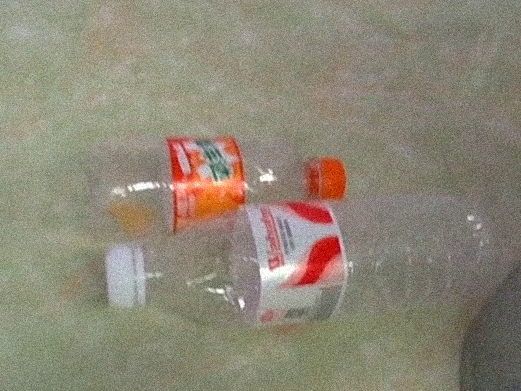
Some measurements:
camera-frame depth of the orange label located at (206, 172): 320 mm.
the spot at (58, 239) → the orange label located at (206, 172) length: 100 mm.
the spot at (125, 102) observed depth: 428 mm.
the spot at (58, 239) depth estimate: 341 mm.
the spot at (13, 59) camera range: 438 mm.
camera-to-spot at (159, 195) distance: 326 mm.
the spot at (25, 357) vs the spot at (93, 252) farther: The spot at (93, 252).
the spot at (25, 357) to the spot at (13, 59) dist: 244 mm.
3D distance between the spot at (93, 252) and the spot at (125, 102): 137 mm.
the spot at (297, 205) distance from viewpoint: 308 mm.
